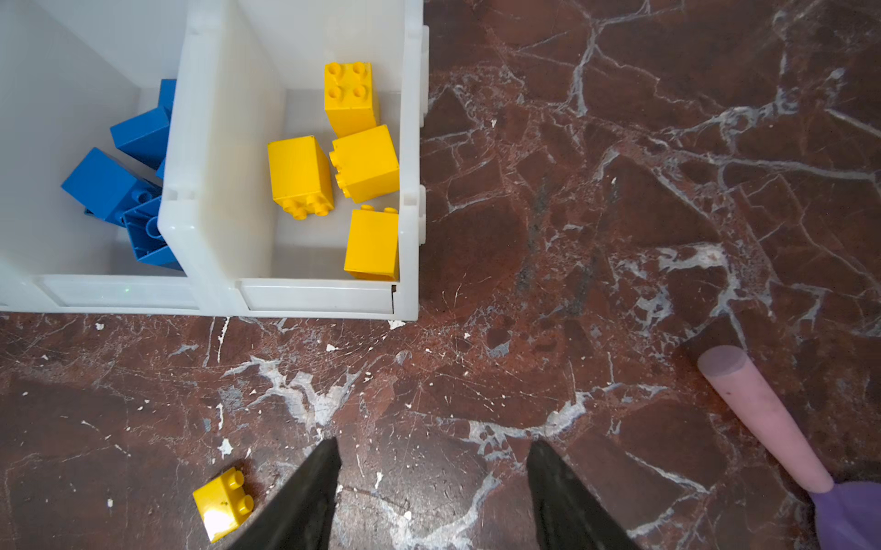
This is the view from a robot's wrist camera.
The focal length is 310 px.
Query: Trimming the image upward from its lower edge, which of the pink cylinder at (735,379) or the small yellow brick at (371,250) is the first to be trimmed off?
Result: the pink cylinder
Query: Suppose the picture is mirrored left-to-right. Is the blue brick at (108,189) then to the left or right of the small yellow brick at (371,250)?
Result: right
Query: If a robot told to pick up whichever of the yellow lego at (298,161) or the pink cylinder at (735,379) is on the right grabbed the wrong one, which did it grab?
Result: the yellow lego
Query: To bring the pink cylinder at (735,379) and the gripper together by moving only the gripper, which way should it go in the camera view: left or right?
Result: right
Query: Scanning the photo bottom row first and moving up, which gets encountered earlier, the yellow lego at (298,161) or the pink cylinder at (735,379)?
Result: the pink cylinder
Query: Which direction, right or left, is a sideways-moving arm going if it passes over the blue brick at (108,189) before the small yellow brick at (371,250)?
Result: right
